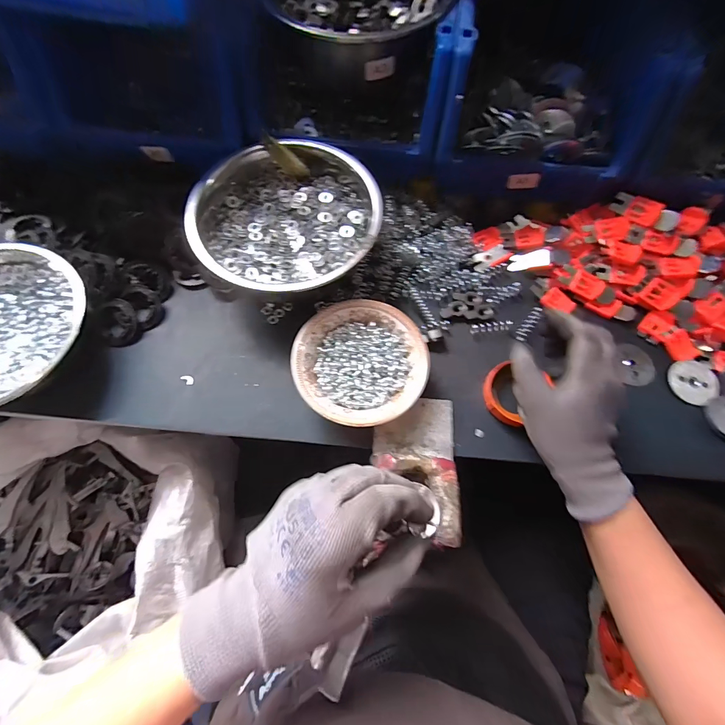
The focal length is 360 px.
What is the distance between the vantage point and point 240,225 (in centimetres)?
38.2

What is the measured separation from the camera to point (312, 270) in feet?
1.18

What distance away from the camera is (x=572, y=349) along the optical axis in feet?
0.96

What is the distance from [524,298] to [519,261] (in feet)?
0.15

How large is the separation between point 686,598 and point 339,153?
48.4 cm

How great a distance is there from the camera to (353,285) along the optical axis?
1.309 ft

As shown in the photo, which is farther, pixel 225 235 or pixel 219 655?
pixel 225 235

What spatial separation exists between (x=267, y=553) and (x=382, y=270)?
304 millimetres

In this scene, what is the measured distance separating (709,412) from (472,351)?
23.8cm

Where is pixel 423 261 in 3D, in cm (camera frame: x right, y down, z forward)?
(6.9, -11.4, 40.7)

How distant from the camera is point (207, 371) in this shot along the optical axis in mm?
375

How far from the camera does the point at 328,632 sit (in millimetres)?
190

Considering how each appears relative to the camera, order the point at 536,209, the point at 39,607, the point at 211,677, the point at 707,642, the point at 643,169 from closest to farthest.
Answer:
the point at 211,677 < the point at 707,642 < the point at 643,169 < the point at 536,209 < the point at 39,607

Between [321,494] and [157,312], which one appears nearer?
[321,494]

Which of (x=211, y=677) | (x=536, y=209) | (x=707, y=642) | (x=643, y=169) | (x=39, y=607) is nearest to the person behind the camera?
(x=211, y=677)

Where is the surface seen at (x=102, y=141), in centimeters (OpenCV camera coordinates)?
(-29.0, -24.6, 40.2)

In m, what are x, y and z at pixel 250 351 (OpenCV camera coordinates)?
(-0.119, -0.011, 0.385)

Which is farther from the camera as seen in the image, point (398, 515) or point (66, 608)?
point (66, 608)

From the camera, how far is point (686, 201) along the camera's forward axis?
39.3 centimetres

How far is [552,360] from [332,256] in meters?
0.24

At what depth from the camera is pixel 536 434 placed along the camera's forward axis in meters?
0.30

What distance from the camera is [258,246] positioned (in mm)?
372

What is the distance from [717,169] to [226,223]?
0.55 meters
